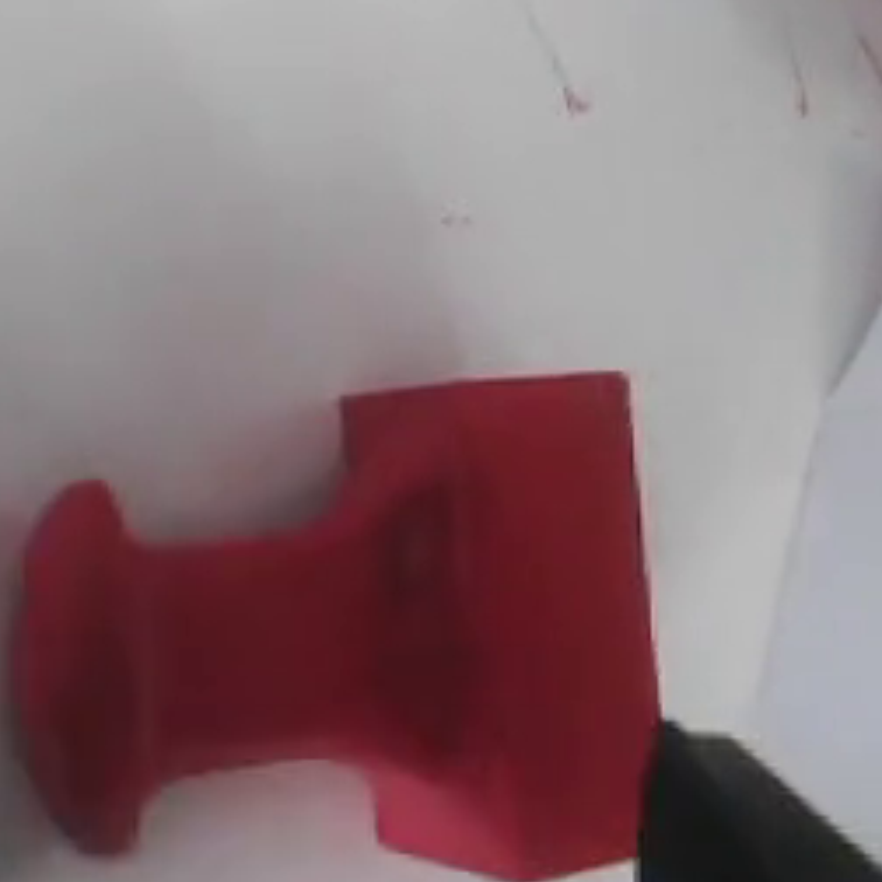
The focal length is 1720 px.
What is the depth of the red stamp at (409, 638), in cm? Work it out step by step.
Physical size ~ 5.6 cm
Endpoints: (9, 669), (648, 620)
Size in pixels = sqrt((648 - 9)**2 + (669 - 620)**2) = 641 px
Distance = focal length * physical size / size in pixels = 1720 * 5.6 / 641 = 15.0 cm
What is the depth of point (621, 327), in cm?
19.3
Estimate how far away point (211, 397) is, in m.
0.159
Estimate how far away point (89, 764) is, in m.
0.141
